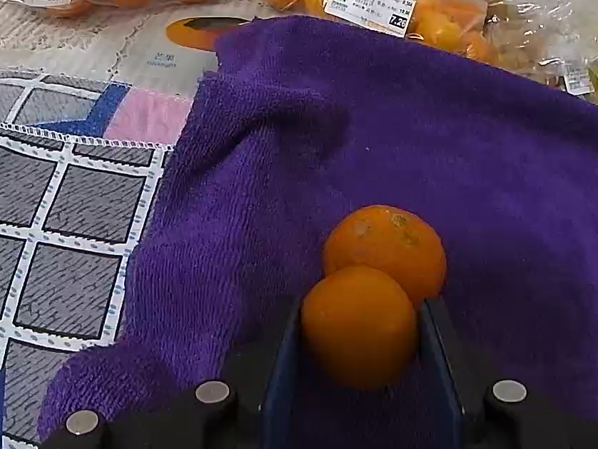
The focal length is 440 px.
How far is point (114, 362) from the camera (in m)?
0.088
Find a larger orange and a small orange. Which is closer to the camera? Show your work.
Larger orange: at (387, 248), depth ≈ 13.8 cm
Small orange: at (359, 328), depth ≈ 10.3 cm
Depths: 10.3 < 13.8
Answer: small orange
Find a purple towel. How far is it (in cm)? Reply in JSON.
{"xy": [509, 188], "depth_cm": 22.3}
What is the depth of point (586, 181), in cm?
25.0
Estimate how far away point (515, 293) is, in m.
0.180
